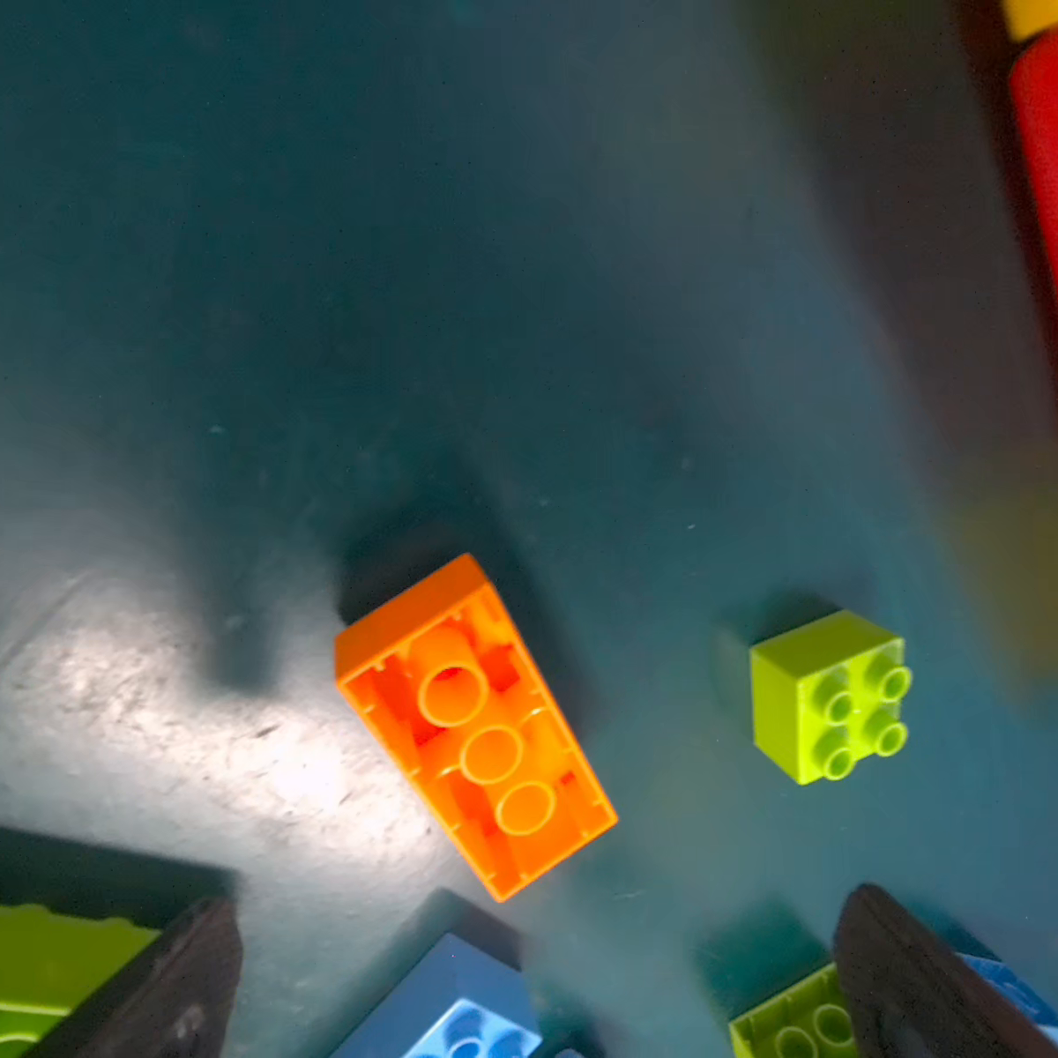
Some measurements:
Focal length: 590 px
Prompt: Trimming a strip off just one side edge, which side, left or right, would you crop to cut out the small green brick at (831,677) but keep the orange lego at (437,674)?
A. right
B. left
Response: A

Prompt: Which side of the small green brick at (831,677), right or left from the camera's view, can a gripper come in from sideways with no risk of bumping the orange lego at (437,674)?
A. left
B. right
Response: B

